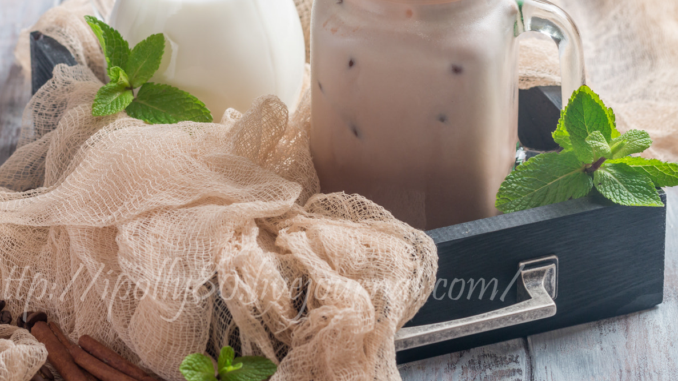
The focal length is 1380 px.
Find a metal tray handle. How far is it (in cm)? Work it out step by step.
Position in the image: (496, 319)
Edge pixels: (397, 350), (556, 281)
Size in the image = √((556 - 397)² + (350 - 281)²) = 173 px
True size ≈ 6.3 cm
Depth = focal length × true size / size in the image = 1380 × 6.3 / 173 = 50.3 cm
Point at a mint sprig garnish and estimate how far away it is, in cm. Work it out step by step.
Position in the image: (588, 162)
Edge pixels: (502, 181), (677, 164)
Size in the image = √((677 - 502)² + (181 - 164)²) = 176 px
True size ≈ 6.6 cm
Depth = focal length × true size / size in the image = 1380 × 6.6 / 176 = 51.8 cm
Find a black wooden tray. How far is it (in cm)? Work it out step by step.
Position in the image: (501, 242)
Edge pixels: (35, 88), (660, 289)
Size in the image = √((660 - 35)² + (289 - 88)²) = 657 px
True size ≈ 24.9 cm
Depth = focal length × true size / size in the image = 1380 × 24.9 / 657 = 52.3 cm
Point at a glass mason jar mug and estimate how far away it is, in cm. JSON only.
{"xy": [424, 55], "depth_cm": 50.0}
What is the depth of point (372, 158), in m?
0.531
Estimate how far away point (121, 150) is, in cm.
53.4
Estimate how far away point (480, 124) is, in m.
0.522
